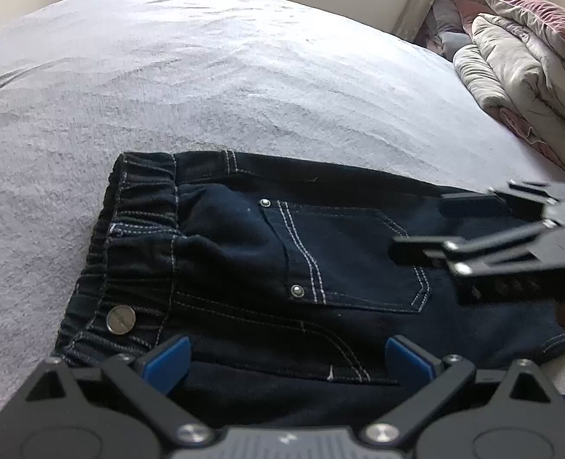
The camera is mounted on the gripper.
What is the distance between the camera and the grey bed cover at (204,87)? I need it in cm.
35 cm or so.

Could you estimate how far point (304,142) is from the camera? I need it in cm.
Depth: 31 cm.

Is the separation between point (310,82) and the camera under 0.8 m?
Yes.

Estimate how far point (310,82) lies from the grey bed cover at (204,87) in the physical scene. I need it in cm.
Close to 16 cm.

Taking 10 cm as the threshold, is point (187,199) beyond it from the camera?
Yes.

